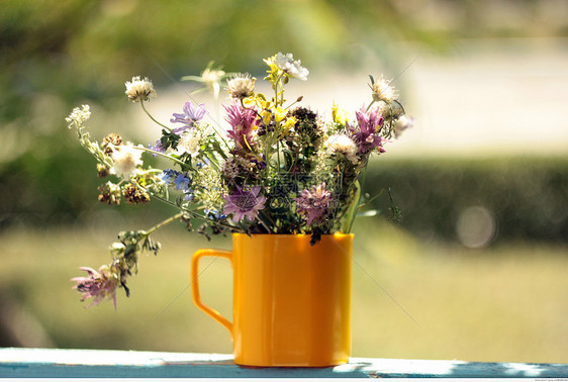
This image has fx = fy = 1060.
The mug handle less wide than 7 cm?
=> Yes.
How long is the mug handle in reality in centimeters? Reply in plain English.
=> The longest visible dimension of the mug handle is 6.3 cm.
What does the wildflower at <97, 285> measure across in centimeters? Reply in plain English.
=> The wildflower at <97, 285> is roughly 3.2 cm across.
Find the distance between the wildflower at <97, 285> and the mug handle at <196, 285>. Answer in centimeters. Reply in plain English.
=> The vector from the wildflower at <97, 285> to the mug handle at <196, 285> has a length of 7.1 cm.
